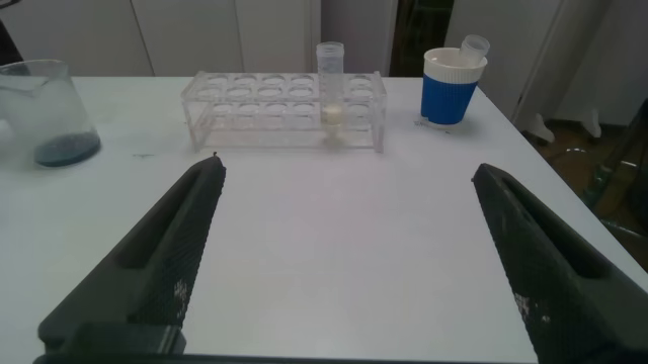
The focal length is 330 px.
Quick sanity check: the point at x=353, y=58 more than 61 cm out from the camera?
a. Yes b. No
a
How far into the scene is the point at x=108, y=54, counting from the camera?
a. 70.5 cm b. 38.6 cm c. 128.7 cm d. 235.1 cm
c
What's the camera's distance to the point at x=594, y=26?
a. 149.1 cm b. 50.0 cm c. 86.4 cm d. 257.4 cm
a
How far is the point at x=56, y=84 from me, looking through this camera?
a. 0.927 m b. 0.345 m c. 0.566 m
b
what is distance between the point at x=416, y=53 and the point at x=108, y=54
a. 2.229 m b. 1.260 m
a
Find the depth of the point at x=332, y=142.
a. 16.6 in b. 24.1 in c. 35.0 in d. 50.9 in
a
